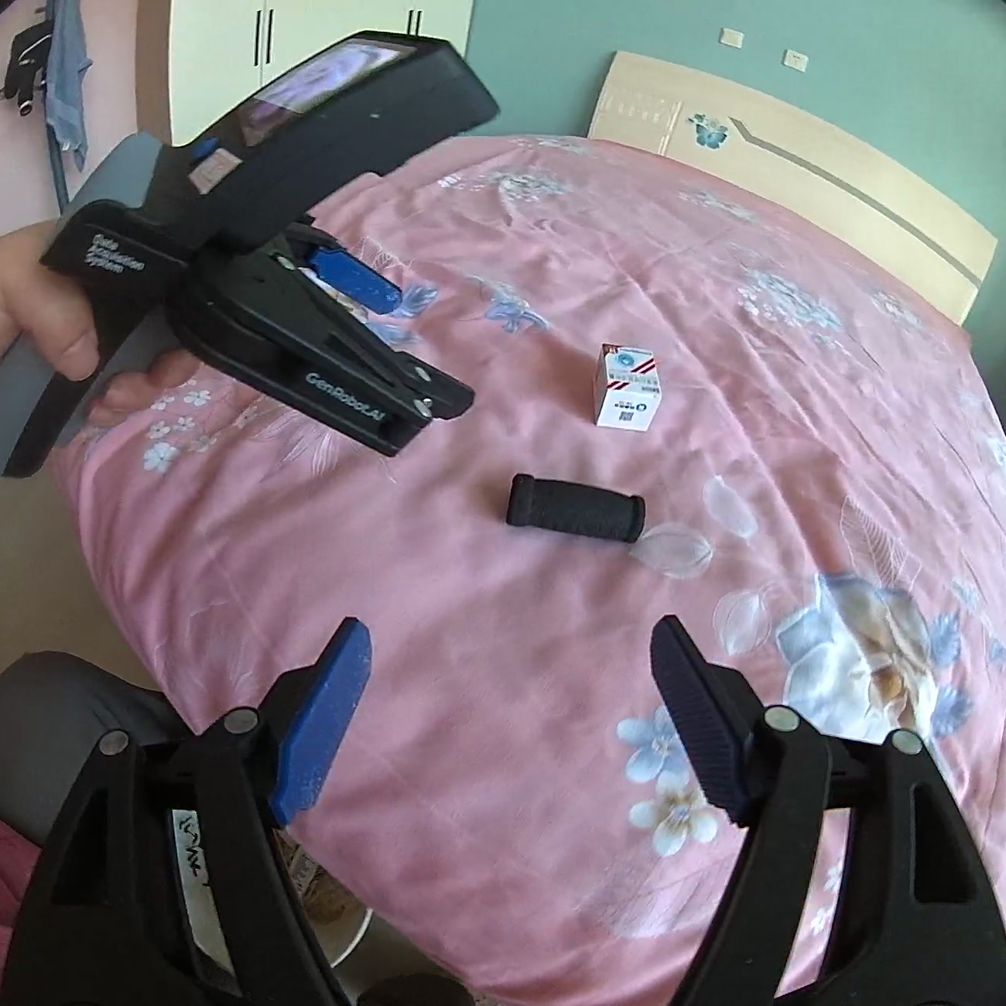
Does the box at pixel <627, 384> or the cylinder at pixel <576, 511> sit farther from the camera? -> The box
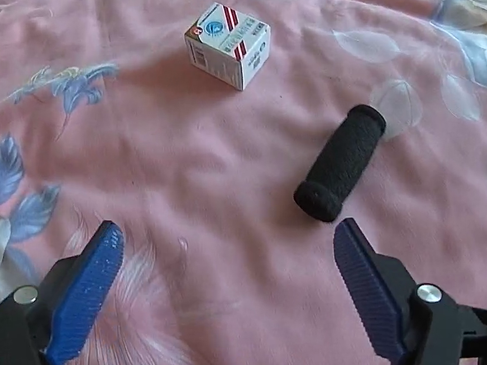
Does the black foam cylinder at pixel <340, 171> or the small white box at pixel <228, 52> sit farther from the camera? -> The small white box
